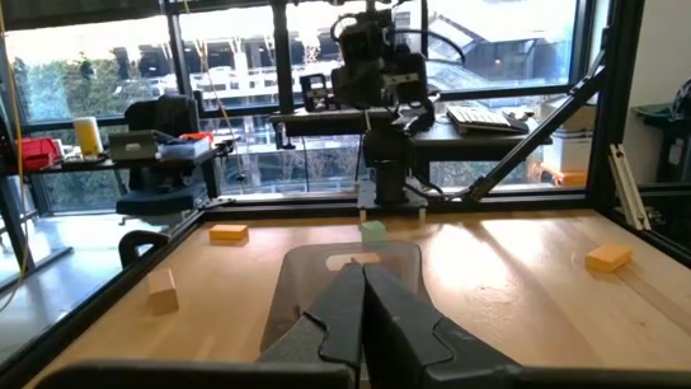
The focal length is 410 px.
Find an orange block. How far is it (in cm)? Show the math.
Pixel: (609, 256)
Edge pixels: (586, 258), (629, 258)
Apparent size = 629 - 586 = 43 px
Physical size ≈ 5.7 cm
Depth = focal length * physical size / apparent size = 410 * 5.7 / 43 = 54.3 cm
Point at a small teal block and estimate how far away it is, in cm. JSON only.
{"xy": [372, 229], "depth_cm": 68.0}
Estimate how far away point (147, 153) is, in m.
2.084
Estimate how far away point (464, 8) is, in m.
2.888
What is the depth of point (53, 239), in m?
3.437
